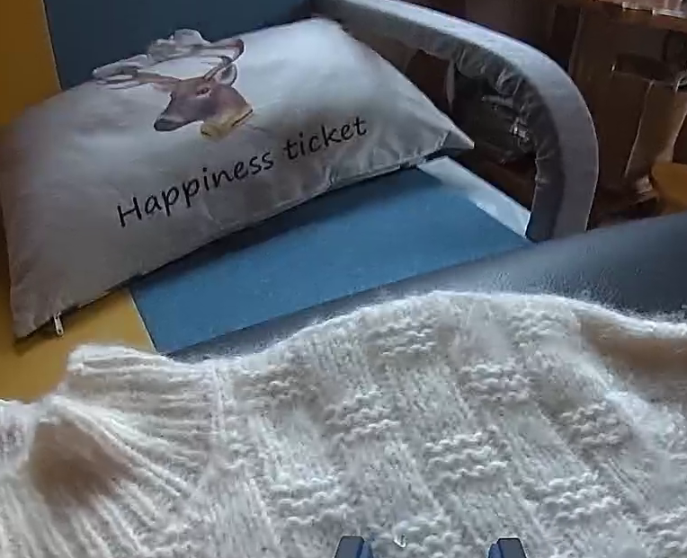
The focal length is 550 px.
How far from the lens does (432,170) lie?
680mm

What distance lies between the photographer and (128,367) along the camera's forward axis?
153 mm

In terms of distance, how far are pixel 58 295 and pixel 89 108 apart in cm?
21.3

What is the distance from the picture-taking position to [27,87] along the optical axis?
0.619 meters

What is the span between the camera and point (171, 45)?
62.5cm

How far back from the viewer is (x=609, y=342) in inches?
6.07

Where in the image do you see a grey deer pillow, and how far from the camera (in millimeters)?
[226,139], 555 millimeters

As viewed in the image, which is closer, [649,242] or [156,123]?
[649,242]

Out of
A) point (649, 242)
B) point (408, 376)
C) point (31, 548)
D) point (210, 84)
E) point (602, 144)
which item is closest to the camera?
point (31, 548)

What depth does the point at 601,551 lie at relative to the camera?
4.28 inches

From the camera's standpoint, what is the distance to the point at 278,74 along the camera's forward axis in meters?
0.603

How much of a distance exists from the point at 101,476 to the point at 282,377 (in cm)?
5.6

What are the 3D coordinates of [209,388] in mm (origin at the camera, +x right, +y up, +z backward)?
(-37, -29, -147)

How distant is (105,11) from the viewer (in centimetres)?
63.1

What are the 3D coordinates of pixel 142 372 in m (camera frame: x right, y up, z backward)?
(-0.059, -0.024, -0.151)

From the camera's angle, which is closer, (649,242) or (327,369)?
(327,369)

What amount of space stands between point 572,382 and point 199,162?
0.475m

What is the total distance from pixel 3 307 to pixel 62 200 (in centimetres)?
13.8

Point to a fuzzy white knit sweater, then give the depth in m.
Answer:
(352, 454), 0.131 m
